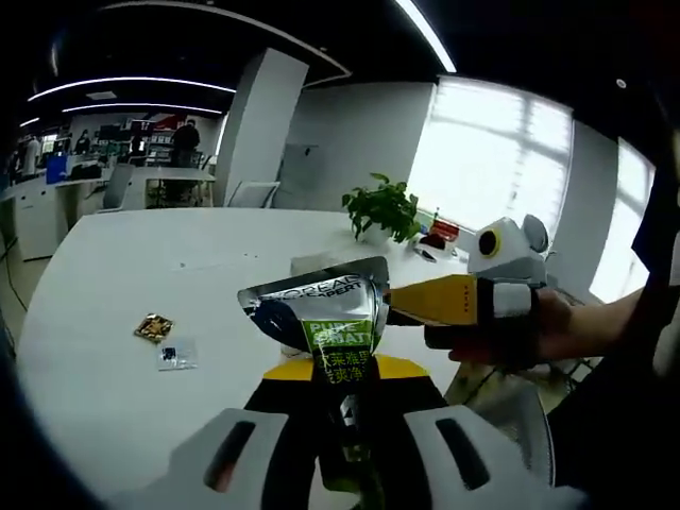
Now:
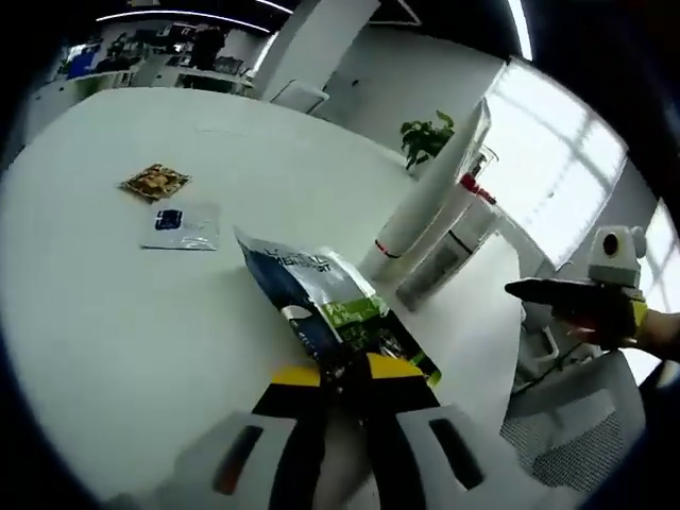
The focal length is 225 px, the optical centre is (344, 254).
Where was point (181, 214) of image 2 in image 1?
[174, 349]
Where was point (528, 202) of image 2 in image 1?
[494, 212]
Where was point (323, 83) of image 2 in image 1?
[279, 159]
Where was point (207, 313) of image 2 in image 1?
[197, 398]
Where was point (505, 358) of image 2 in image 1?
hidden
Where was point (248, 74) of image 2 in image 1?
[210, 162]
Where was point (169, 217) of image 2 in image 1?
[169, 352]
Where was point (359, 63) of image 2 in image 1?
[306, 129]
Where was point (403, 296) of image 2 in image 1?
hidden
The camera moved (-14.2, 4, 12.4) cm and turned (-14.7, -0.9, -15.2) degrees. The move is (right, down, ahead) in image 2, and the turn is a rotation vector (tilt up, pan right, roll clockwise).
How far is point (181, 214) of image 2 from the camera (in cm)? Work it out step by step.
Match in image 1: (174, 349)
Lens distortion: too large to triangulate
Estimated depth: about 15.2 cm
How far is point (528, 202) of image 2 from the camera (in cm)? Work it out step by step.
Match in image 1: (494, 212)
Lens distortion: too large to triangulate
Estimated depth: about 164.4 cm
